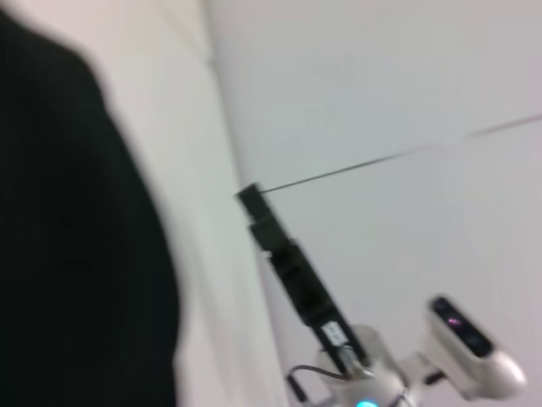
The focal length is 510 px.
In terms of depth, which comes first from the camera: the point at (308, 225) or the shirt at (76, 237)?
The shirt at (76, 237).

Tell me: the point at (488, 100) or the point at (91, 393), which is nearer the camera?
The point at (91, 393).

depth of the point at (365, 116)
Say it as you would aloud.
Seventy centimetres.

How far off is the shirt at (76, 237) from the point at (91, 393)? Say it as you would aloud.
Eight centimetres.

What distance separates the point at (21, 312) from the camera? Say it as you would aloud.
Twenty-two centimetres.

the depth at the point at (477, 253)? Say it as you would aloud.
Sixty-eight centimetres.

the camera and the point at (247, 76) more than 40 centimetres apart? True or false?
True.

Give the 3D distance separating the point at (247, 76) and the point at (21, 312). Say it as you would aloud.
Fifty-six centimetres.

